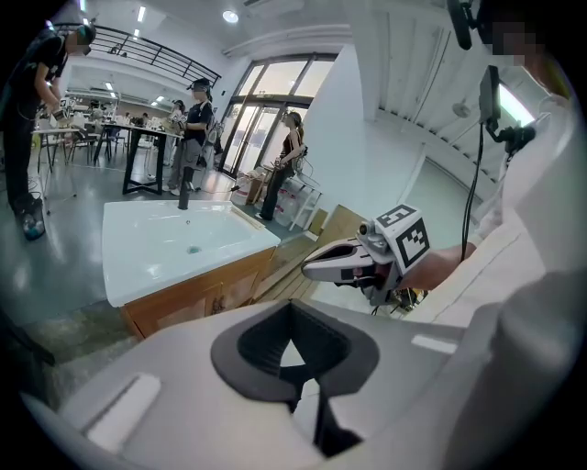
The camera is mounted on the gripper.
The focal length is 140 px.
Q: What's the distance from my viewpoint to the spot at pixel (261, 217)? (Unit: meters) Round it.
A: Approximately 2.1 meters.
Q: Which has the larger depth value, the spot at pixel (326, 124) or the spot at pixel (387, 249)?
A: The spot at pixel (326, 124), it's more distant.
Q: what depth is the spot at pixel (368, 118) at
(Unit: meters) Round it.
A: It's about 1.8 meters away.
